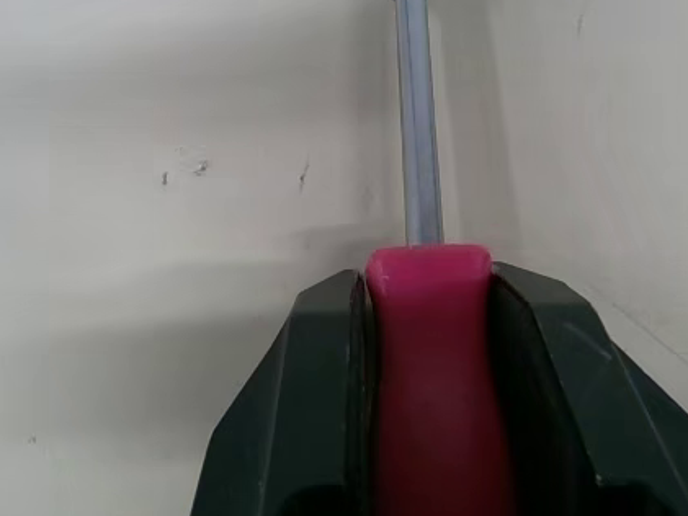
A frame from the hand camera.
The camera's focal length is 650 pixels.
Please report the distance between the lens and pixel (28, 389).
(1) 0.055 m
(2) 0.101 m
(2) 0.101 m
Please report the distance between the lens and pixel (379, 395).
(1) 0.050 m
(2) 0.029 m
(3) 0.141 m
(4) 0.084 m
(4) 0.084 m
Please report the distance between the lens and pixel (491, 400).
(1) 0.056 m
(2) 0.083 m
(2) 0.083 m
